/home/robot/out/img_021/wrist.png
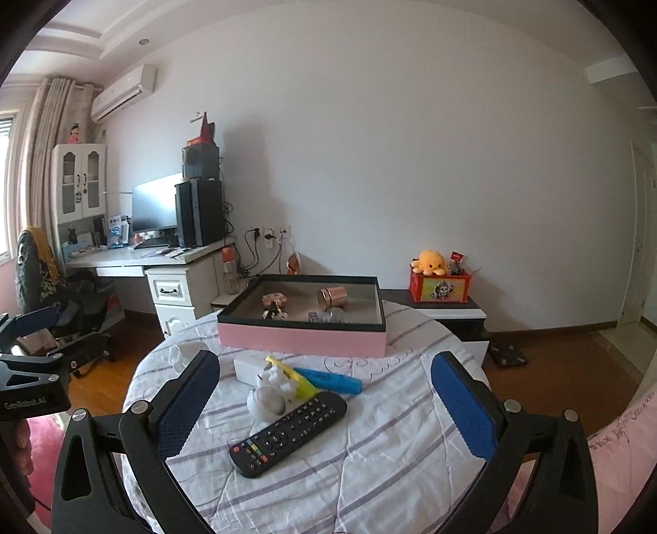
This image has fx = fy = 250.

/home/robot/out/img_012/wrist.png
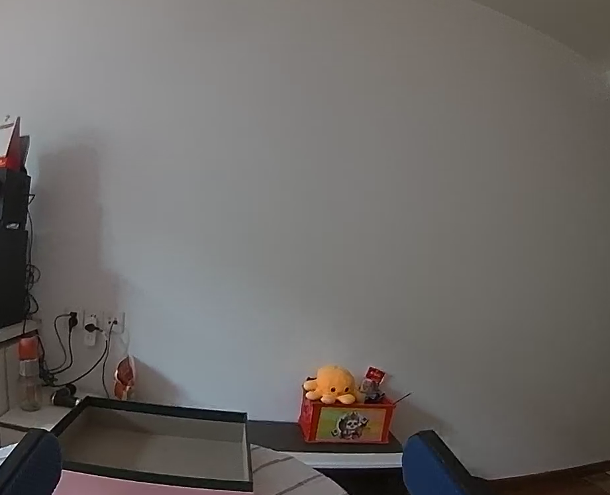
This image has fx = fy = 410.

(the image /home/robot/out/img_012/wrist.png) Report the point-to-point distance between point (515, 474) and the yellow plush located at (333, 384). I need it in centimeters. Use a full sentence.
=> The straight-line distance between point (515, 474) and the yellow plush located at (333, 384) is 130.0cm.
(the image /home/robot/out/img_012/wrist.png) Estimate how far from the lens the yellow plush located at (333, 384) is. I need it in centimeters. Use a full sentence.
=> The yellow plush located at (333, 384) has a depth from the camera of 135.7cm.
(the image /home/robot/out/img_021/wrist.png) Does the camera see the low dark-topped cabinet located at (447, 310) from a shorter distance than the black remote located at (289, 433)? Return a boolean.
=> false
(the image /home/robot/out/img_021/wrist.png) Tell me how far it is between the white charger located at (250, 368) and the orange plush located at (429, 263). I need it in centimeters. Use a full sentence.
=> The Euclidean distance from the white charger located at (250, 368) to the orange plush located at (429, 263) measures 114.7cm.
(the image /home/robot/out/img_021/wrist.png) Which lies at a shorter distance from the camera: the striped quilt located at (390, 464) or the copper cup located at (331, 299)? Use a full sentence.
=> Out of the striped quilt located at (390, 464) and the copper cup located at (331, 299), closest to the camera is the striped quilt.
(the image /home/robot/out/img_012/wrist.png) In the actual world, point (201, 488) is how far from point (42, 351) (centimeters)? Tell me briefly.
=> Straight-line distance, point (201, 488) to point (42, 351): 132.5cm.
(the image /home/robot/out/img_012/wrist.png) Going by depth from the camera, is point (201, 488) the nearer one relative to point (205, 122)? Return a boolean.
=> true
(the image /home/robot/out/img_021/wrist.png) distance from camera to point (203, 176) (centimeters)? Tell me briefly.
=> The camera is separated from point (203, 176) by 117.9cm.
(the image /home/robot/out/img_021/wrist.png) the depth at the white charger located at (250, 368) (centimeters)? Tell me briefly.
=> The depth of the white charger located at (250, 368) is 30.7cm.
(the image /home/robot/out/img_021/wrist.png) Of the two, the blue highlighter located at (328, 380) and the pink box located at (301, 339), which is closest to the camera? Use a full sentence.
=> From the camera's viewpoint, the closer of the blue highlighter located at (328, 380) and the pink box located at (301, 339) is the blue highlighter.
